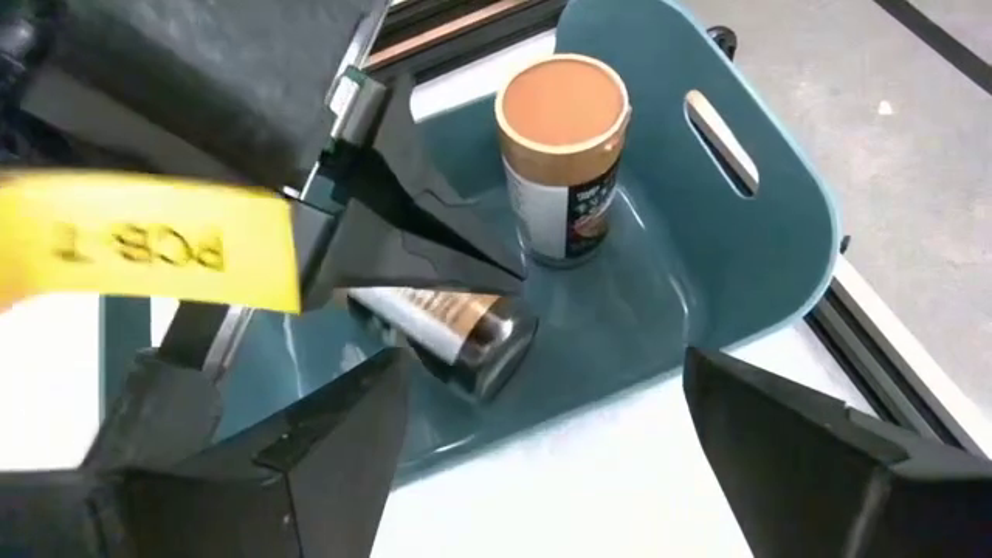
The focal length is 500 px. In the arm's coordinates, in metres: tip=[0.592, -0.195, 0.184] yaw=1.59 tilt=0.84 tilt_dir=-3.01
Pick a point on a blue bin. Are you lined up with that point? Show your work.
Blue bin: pixel (761, 233)
Going straight down, the gripper lands at: (567, 466)
Error right in the picture ≈ 0.090 m
Error up in the picture ≈ 0.084 m
Picture right, in the arm's axes = (cos(yaw), sin(yaw)) = (cos(1.59), sin(1.59)) = (-0.019, 1.000)
Picture up, in the arm's axes = (-sin(yaw), cos(yaw)) = (-1.000, -0.019)
Move = error right · picture right + error up · picture up = 0.090 · (-0.019, 1.000) + 0.084 · (-1.000, -0.019) = (-0.086, 0.088) m
Target = tip + move = (0.592, -0.195) + (-0.086, 0.088) = (0.506, -0.107) m
Distance to move = √((-0.086)² + 0.088²) = 0.123 m
Lined up (within 0.02 m)? 0.123 ≥ 0.02, so no
